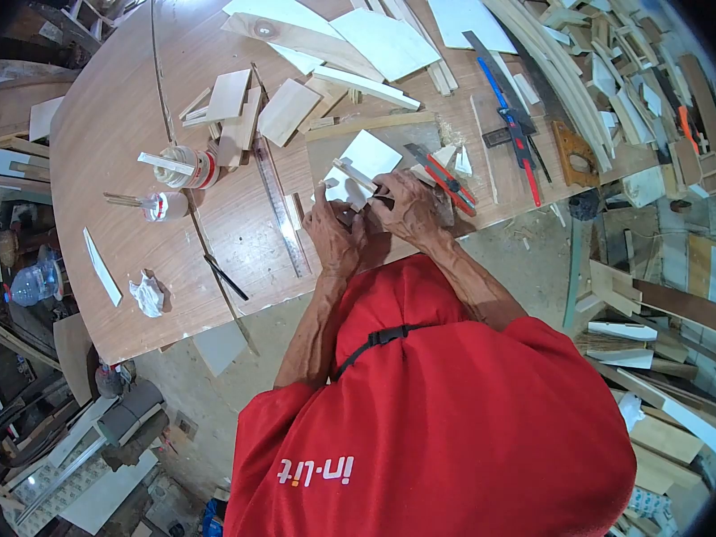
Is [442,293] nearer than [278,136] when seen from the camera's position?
Yes

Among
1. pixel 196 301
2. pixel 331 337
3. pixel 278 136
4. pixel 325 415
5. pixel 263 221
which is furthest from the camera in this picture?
pixel 196 301

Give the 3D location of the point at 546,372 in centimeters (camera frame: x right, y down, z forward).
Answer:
(18.3, 9.7, 20.5)

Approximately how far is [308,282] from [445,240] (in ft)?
0.898

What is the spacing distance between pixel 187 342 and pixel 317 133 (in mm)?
1700

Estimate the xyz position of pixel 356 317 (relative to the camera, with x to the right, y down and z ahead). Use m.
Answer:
(-0.003, 0.075, 0.422)

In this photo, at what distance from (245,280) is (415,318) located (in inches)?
14.25

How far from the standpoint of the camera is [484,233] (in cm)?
121.0

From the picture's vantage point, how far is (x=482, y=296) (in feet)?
1.174

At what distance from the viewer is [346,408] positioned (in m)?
0.247

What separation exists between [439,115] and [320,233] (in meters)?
0.312

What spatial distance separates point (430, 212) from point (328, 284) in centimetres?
19.5

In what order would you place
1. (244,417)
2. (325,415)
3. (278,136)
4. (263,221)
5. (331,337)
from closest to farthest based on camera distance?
(325,415) → (244,417) → (331,337) → (278,136) → (263,221)

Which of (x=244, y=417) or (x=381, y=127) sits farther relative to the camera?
(x=381, y=127)

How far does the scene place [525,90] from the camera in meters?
0.386

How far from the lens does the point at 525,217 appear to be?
119.2 centimetres

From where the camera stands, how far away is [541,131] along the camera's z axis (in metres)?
0.419

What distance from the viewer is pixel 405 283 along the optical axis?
448mm

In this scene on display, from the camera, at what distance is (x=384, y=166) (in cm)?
44.8

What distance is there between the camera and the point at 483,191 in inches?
18.20

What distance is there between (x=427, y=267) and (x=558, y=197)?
1.082 feet

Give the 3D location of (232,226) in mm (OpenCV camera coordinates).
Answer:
(-258, -88, 523)

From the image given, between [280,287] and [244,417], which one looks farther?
[280,287]
